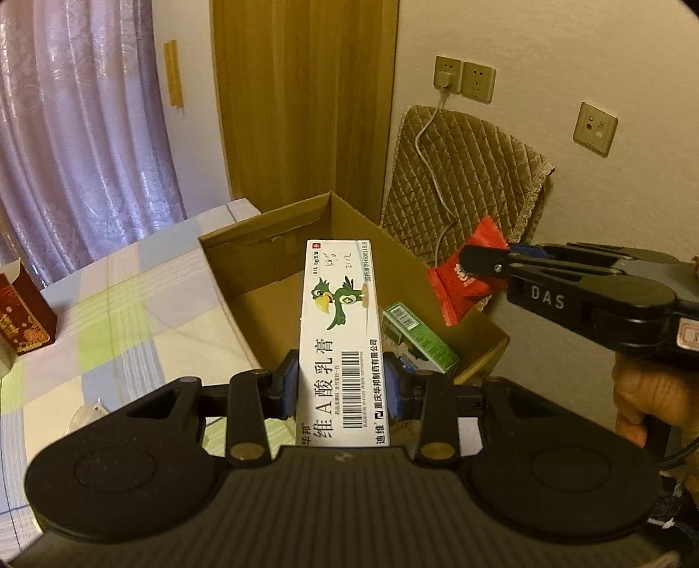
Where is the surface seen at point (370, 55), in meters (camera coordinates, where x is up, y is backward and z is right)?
(0.578, -0.700, 0.066)

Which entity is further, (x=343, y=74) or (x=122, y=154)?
(x=122, y=154)

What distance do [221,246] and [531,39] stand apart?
2.343 feet

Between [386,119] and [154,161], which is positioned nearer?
[386,119]

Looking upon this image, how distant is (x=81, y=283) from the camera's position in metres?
0.50

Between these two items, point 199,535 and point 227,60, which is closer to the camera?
point 199,535

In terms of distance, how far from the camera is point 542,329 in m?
0.76

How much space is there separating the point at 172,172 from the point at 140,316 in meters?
1.10

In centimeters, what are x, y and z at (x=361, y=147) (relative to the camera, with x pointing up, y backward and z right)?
(37.6, -87.5, 4.6)

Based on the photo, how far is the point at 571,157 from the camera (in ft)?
1.72

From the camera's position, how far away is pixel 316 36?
0.58 metres

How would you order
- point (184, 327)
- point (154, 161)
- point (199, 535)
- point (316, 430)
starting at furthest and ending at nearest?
point (154, 161) → point (184, 327) → point (316, 430) → point (199, 535)

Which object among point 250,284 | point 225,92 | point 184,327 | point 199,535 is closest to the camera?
point 199,535

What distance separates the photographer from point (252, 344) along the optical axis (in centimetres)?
43.2

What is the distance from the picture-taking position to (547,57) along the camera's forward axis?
45.2 centimetres

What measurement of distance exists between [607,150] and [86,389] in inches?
38.93

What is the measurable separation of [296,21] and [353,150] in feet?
1.33

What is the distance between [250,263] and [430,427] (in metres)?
0.43

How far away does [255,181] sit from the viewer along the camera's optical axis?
719 millimetres

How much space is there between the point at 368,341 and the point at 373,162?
2.908 ft

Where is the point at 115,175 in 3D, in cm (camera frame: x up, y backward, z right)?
(45.2, -111.4, -99.8)

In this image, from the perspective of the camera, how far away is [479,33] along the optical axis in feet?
1.76

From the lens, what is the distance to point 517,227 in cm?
62.4
